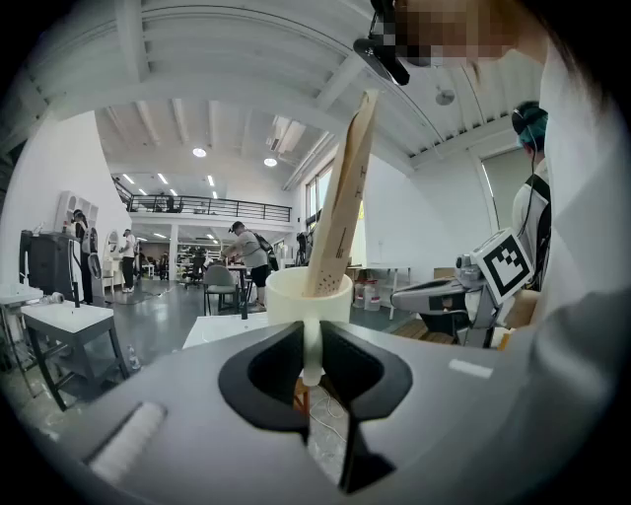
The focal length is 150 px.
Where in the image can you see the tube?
[341, 197]

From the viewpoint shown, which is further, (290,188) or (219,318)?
(290,188)

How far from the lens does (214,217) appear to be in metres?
5.711

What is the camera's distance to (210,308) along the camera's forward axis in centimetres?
223.0

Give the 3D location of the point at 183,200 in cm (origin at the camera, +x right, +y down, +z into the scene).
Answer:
(-574.7, -222.4, 534.6)

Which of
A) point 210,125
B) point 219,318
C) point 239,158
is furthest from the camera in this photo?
point 239,158

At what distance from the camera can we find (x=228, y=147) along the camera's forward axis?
5640mm

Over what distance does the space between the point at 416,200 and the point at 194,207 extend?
26.717ft

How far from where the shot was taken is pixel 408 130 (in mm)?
1568

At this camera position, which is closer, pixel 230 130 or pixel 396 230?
pixel 396 230

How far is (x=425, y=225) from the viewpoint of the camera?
211.6 cm

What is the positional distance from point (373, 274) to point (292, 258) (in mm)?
4885

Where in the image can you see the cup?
(308, 294)

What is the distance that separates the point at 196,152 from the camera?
4.140 metres

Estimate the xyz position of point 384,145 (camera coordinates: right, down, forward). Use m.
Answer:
(1.055, -1.509, 1.763)

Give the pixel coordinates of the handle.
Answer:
(312,345)

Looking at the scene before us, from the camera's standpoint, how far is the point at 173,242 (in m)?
4.830

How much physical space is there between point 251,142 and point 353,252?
6.272 m

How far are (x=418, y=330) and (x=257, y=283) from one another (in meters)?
2.542

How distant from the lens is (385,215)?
2855mm
